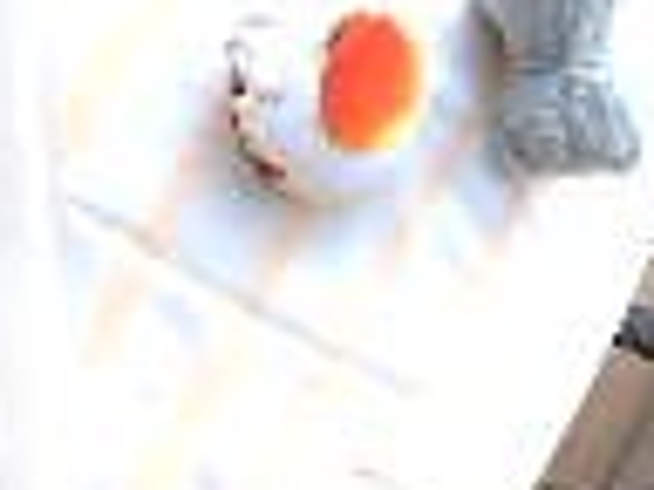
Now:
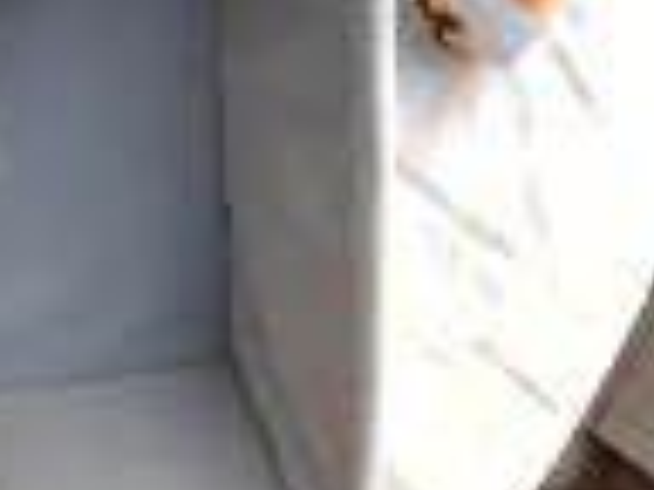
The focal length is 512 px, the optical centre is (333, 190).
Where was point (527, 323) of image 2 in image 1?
[418, 447]
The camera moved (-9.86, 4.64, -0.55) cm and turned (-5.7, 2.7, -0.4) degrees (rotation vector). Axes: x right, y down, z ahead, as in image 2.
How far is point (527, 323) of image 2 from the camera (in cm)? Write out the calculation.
Match in image 1: (418, 447)
Lens distortion: too large to triangulate
Depth ≈ 34.9 cm
